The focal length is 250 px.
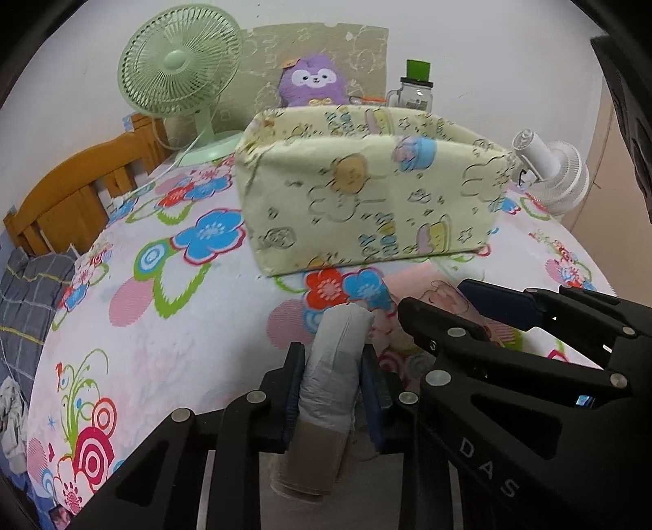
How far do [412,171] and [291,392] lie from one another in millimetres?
130

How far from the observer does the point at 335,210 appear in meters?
0.144

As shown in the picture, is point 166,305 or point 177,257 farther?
point 177,257

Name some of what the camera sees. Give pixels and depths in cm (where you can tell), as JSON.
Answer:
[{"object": "plain white wall", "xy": [61, 73]}, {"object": "flowered white cloth", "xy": [162, 318], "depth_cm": 16.0}, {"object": "grey roll", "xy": [334, 359], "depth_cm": 10.7}]

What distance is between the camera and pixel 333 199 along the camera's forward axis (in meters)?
0.138

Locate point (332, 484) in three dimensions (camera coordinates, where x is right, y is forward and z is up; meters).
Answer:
(0.001, 0.080, -0.083)

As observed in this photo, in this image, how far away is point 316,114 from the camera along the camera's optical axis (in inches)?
8.52

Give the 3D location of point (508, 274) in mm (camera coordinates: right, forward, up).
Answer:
(163, 186, 10)

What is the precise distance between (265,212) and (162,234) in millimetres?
181

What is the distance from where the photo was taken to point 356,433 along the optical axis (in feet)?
0.368

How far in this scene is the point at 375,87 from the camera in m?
0.467

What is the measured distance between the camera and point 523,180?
0.537 m

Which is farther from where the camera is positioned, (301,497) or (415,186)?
(415,186)

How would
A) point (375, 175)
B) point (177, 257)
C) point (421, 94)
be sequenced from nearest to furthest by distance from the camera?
point (375, 175), point (177, 257), point (421, 94)

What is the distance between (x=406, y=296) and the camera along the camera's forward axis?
0.131m

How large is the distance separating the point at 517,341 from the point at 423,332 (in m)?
0.109

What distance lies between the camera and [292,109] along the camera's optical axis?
209mm
